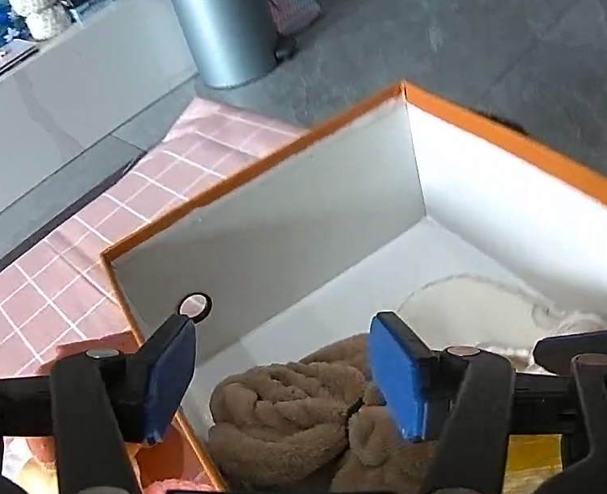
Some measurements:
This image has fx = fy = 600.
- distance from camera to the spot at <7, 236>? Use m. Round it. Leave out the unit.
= 1.37
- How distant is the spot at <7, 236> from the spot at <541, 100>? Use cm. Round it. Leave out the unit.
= 130
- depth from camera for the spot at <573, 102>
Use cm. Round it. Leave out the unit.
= 118
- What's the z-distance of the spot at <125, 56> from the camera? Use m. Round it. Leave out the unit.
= 1.53
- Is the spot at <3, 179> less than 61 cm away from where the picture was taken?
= no
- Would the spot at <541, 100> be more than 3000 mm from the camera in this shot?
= no
